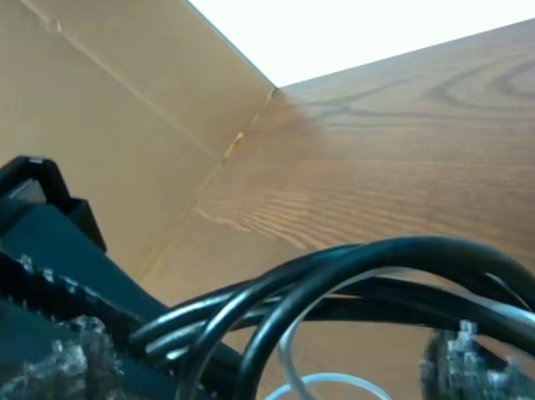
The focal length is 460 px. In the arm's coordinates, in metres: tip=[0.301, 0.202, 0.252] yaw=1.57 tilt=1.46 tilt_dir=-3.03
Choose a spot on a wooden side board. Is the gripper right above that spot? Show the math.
Wooden side board: pixel (517, 139)
Spot straight below the gripper: below the picture
Offset right in the picture: about 0.098 m
Offset up in the picture: about 0.335 m
Picture right, in the arm's axes = (cos(yaw), sin(yaw)) = (cos(1.57), sin(1.57)) = (0.001, 1.000)
Picture up, in the arm's axes = (-sin(yaw), cos(yaw)) = (-1.000, 0.001)
Move = offset right * picture right + offset up * picture up = 0.098 * (0.001, 1.000) + 0.335 * (-1.000, 0.001) = (-0.335, 0.098) m
Goal = tip + move = (0.301, 0.202) + (-0.335, 0.098) = (-0.034, 0.300) m
Distance to move = sqrt((-0.335)^2 + 0.098^2) = 0.349 m
Lined up (within 0.02 m)? 0.349 >= 0.02, so no
